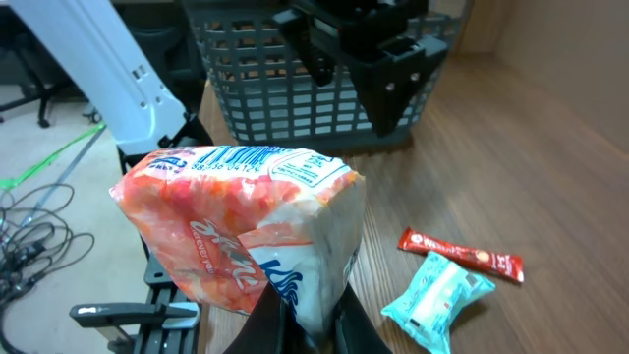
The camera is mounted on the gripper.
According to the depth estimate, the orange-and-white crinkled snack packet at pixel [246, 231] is eight centimetres from the camera.
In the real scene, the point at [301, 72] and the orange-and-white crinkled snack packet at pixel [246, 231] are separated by forty-one centimetres, point to point.
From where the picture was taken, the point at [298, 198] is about seven centimetres away.
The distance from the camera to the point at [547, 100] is seventy-two centimetres.
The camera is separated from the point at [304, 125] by fifty-two centimetres.
